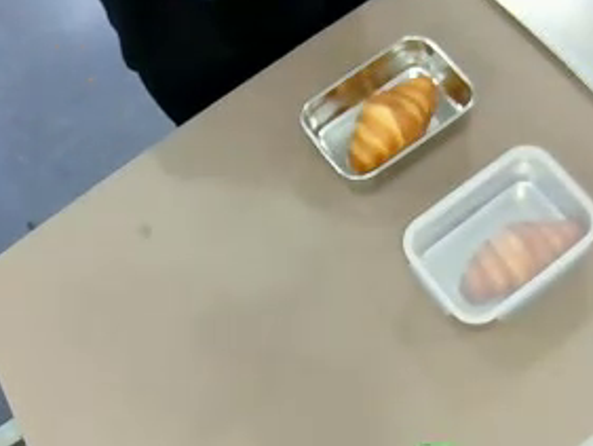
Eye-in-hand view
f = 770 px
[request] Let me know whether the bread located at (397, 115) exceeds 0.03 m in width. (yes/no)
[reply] Yes.
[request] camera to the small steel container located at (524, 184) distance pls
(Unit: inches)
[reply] Roughly 31.4 in from the viewpoint.
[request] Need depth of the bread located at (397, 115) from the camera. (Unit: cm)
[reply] About 83.7 cm.
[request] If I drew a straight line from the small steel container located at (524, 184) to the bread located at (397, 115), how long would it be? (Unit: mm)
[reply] Roughly 164 mm in a straight line.
